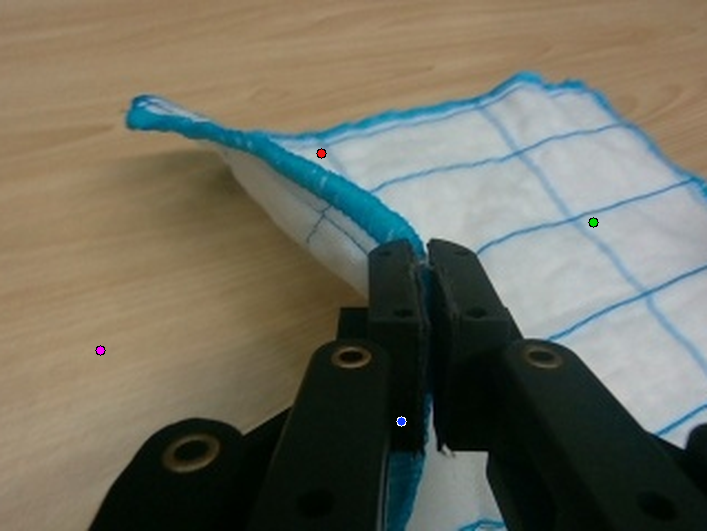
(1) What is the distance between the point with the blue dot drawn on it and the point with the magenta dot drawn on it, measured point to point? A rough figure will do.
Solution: 12cm.
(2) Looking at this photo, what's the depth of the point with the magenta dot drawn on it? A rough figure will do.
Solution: 16cm.
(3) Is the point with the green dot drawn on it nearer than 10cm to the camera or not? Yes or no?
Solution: No.
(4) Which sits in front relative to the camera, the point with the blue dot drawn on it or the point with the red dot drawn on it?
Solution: The point with the blue dot drawn on it.
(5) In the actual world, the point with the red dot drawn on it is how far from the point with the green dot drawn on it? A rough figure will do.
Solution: 13cm.
